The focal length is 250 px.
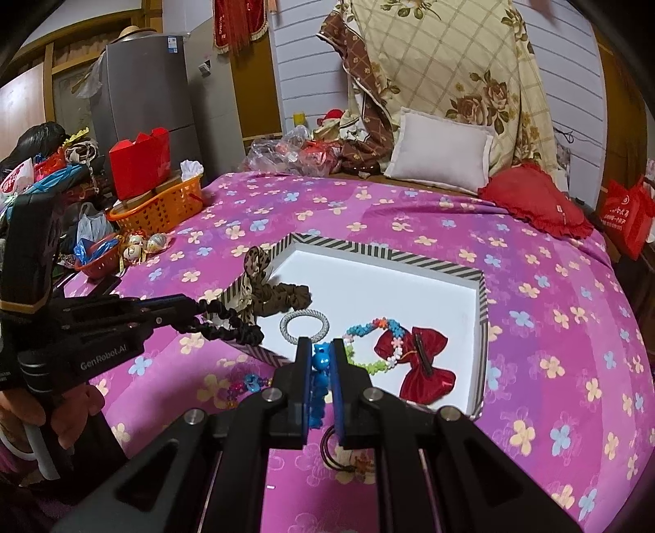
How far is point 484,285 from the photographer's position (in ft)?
0.926

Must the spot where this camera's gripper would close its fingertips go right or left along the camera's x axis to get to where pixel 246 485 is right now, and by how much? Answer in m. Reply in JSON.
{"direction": "left", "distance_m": 0.017}

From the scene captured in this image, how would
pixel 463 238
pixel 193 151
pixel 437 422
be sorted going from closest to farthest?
pixel 437 422 < pixel 463 238 < pixel 193 151

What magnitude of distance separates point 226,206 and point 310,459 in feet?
2.299

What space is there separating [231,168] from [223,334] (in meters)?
1.759

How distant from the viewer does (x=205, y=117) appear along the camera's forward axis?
57.73 inches

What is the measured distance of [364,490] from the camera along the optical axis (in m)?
0.154

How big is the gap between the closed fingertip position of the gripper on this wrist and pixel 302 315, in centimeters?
19.8

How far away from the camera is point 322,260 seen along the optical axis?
16.62 inches

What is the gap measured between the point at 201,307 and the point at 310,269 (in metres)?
0.232

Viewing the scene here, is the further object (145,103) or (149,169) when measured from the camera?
(145,103)

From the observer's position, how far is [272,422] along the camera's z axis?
0.228 feet

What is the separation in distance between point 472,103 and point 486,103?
0.216 ft

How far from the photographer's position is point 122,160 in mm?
456

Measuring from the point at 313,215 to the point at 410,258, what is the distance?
266 millimetres

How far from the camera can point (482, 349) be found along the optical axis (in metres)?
0.220

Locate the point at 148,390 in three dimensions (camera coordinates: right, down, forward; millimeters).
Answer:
(-213, 140, 244)

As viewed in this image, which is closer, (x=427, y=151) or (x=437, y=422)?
(x=437, y=422)

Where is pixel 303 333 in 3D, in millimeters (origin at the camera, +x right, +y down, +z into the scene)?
(-16, 65, 305)

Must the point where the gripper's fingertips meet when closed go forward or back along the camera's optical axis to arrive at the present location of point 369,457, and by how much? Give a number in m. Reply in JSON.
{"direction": "forward", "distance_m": 0.047}

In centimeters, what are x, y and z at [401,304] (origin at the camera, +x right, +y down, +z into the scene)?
(11.5, 3.3, 32.3)

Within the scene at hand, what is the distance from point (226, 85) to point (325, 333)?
178.3 cm

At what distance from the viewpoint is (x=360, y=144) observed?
2.944 ft

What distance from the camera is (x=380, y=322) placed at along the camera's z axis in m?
0.293

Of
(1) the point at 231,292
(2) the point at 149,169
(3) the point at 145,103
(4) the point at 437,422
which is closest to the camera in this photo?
(4) the point at 437,422

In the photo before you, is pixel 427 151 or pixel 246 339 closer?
pixel 246 339

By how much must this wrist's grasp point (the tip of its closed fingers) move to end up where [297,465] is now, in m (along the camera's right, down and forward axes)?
(-0.018, 0.129, 0.051)
